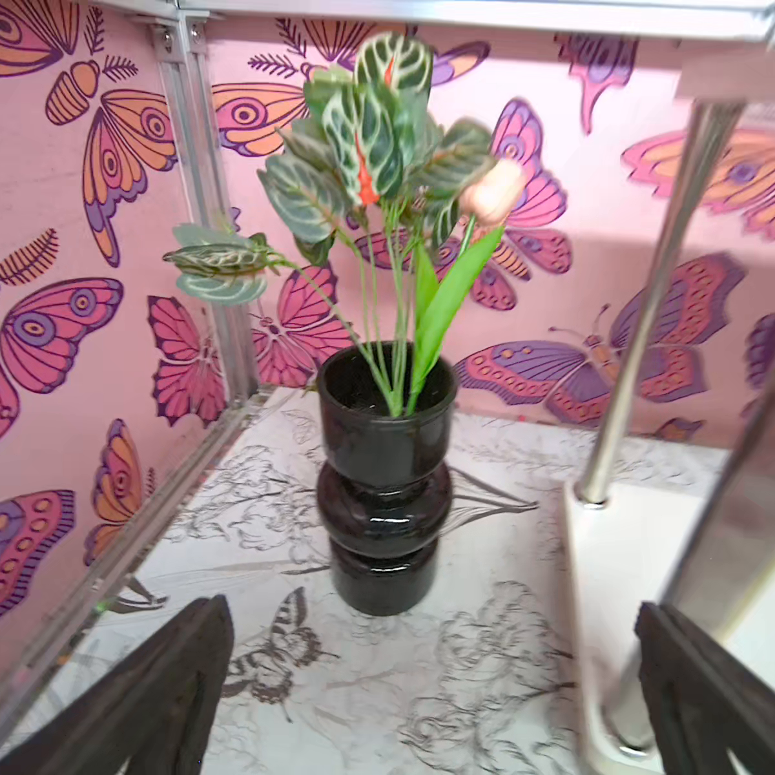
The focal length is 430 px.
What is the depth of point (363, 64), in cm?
26.0
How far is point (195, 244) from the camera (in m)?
0.310
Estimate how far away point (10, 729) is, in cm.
27.2
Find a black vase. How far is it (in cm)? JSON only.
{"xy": [383, 482], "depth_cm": 27.3}
